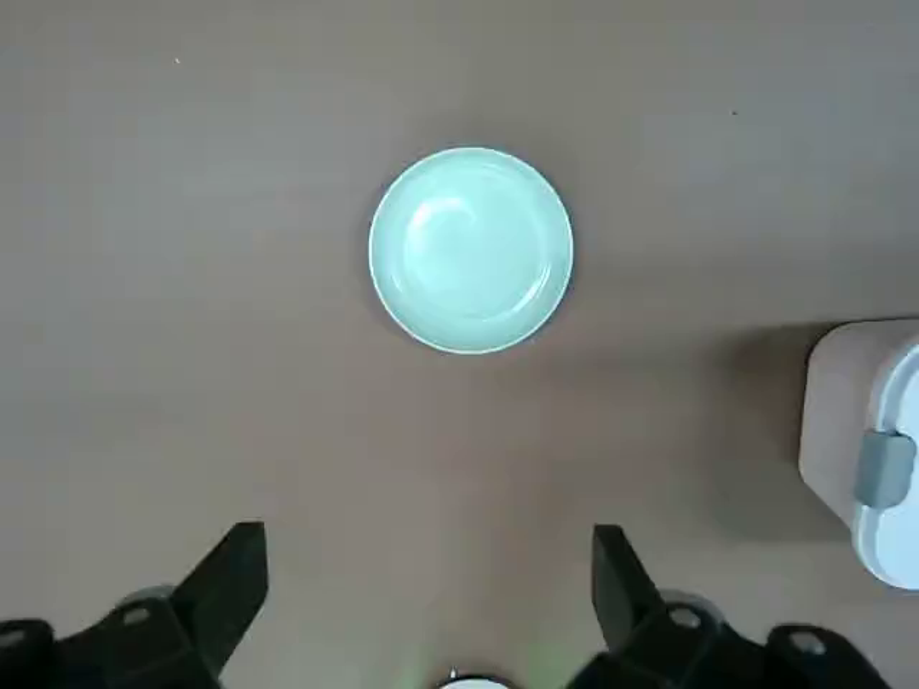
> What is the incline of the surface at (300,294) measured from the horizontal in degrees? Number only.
0
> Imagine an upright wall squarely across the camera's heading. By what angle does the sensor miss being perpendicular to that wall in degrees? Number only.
12
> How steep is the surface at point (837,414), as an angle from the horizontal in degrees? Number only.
80
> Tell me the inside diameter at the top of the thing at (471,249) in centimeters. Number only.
18.4
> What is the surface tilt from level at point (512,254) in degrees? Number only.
2
